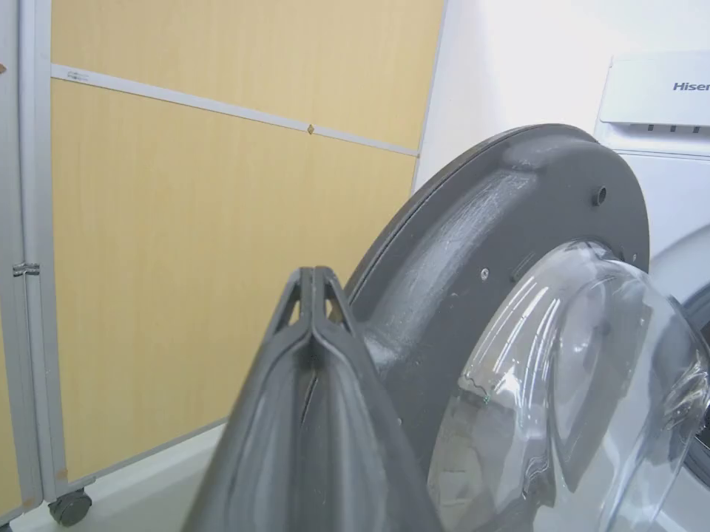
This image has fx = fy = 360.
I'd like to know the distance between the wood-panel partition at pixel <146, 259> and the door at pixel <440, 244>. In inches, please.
22.5in.

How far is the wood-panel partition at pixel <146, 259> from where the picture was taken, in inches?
24.2in.

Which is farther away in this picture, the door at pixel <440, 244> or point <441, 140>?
Point <441, 140>.

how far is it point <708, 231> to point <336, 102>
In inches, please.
28.9in.

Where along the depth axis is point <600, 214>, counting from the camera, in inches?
12.1in.

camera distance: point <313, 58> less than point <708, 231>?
No.

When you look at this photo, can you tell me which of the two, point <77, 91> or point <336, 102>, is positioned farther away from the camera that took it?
Point <336, 102>.

